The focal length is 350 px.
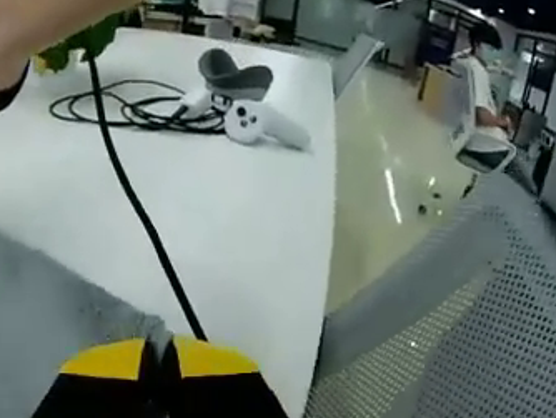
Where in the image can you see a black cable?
(125,182)

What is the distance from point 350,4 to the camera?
217.58 inches

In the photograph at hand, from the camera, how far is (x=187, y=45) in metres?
1.234

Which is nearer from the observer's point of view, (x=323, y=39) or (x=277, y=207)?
(x=277, y=207)

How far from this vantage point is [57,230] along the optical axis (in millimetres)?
268

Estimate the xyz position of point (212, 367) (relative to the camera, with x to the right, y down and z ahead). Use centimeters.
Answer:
(-1.6, 4.5, 9.2)

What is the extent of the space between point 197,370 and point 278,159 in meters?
0.441

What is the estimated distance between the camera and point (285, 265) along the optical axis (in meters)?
0.322

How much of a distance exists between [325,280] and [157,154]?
0.886 ft

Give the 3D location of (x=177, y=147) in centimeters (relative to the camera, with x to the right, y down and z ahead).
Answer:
(-13.7, -8.5, 46.5)

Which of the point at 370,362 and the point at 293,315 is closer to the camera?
the point at 370,362

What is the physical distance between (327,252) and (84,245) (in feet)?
0.759

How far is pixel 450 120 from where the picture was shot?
16.564 feet

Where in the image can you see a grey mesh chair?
[485,357]

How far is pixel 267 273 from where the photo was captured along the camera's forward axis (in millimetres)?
307

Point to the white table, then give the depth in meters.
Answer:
(235, 207), 0.379 meters

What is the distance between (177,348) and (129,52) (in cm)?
110.6

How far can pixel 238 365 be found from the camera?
9.4cm

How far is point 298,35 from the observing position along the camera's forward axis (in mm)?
5823
